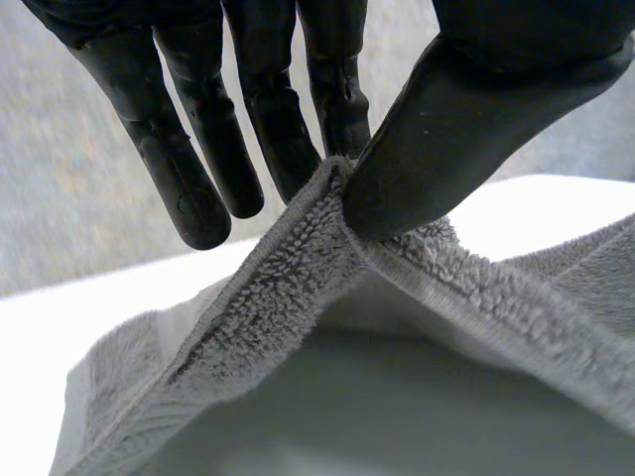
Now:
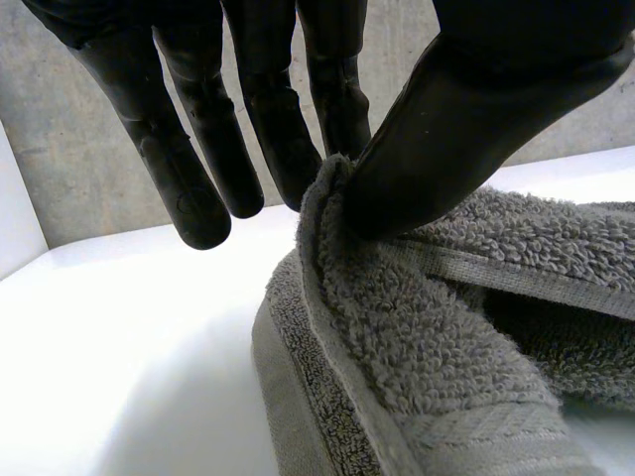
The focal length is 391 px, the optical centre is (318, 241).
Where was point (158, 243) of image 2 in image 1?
[24, 317]
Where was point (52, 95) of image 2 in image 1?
out of view
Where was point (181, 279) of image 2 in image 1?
[46, 365]
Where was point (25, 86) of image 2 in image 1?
out of view
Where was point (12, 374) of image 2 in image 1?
out of view
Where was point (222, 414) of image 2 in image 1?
out of view
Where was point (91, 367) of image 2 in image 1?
out of view
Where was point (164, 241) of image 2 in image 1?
[31, 314]
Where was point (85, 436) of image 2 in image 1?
out of view
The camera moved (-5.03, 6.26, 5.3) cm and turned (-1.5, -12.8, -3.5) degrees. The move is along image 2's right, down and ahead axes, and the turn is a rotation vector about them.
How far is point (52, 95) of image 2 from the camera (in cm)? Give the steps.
In image 1: out of view, so can't triangulate
Depth ≈ 52.8 cm
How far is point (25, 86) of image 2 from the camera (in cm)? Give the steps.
In image 1: out of view, so can't triangulate
Depth ≈ 51.9 cm
